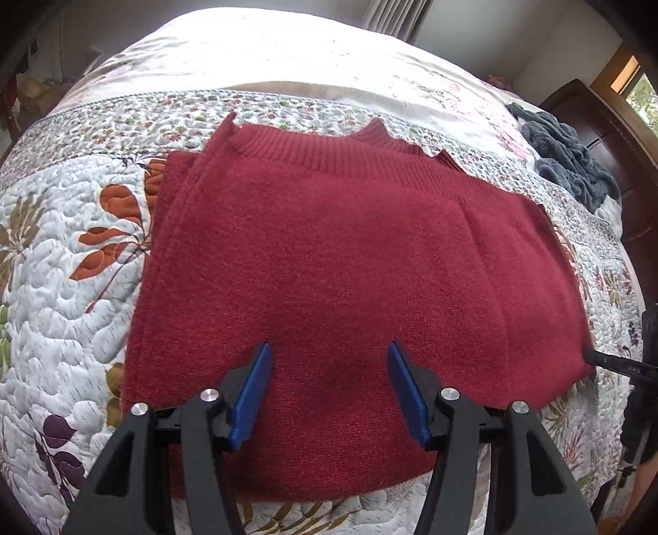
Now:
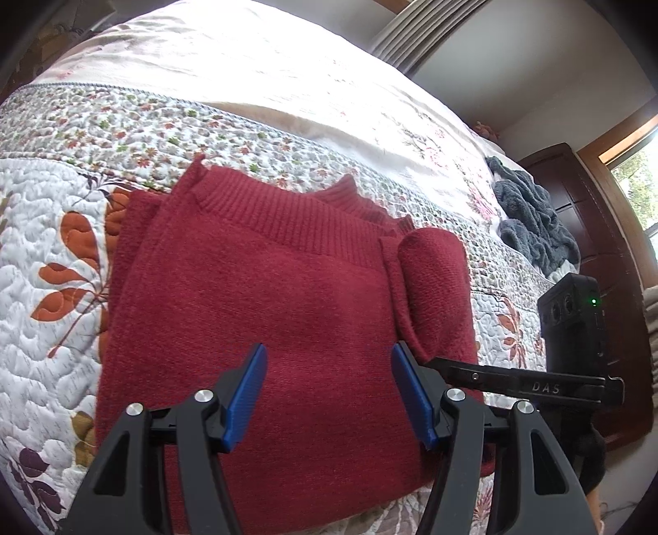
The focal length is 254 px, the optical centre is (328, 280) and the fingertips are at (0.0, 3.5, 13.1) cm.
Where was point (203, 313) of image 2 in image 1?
[251, 234]
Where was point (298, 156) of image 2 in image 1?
[323, 114]
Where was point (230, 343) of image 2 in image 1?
[283, 258]
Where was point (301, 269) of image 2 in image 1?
[349, 190]
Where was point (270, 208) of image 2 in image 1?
[307, 147]
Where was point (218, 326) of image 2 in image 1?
[269, 244]
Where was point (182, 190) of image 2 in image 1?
[218, 140]
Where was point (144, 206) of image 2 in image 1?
[182, 159]
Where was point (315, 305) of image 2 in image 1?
[371, 215]
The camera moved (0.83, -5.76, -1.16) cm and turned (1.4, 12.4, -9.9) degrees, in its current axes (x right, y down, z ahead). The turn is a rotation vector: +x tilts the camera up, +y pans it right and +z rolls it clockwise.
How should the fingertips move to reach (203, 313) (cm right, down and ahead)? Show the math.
In image 1: (251, 234)
Lens distortion: small
Without the rotation = (251, 234) rotated by (-1.4, -12.4, 9.9) degrees = (196, 218)
Disparity in y = 218 − 313 = -95 px
Pixels from centre = 218 − 280 = -62 px
Depth = (focal length × move down − pixels from centre × move ahead) / disparity = (254 × (-5.76) − (-62) × (-1.16)) / (-95) = (-1463.04 − 71.92) / (-95) = -1534.96 / (-95) = 16.2 cm
Right of the camera ≈ -8.8 cm
Down from the camera ≈ 2.3 cm
Offset = (right, down, depth) − fingertips = (-8.8, 2.3, 16.2) − (0.0, 3.5, 13.1) = (-8.8, -1.2, 3.1) cm
Would closing now pinch that exact spot? no
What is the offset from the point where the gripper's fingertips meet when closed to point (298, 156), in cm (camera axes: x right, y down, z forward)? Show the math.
In image 1: (323, 114)
Lens distortion: too large to triangulate
Estimated depth ≈ 29.4 cm
Right of the camera ≈ -3.8 cm
Down from the camera ≈ -15.7 cm
Offset = (right, down, depth) − fingertips = (-3.8, -15.7, 29.4) − (0.0, 3.5, 13.1) = (-3.8, -19.2, 16.3) cm
Would closing now pinch that exact spot? no
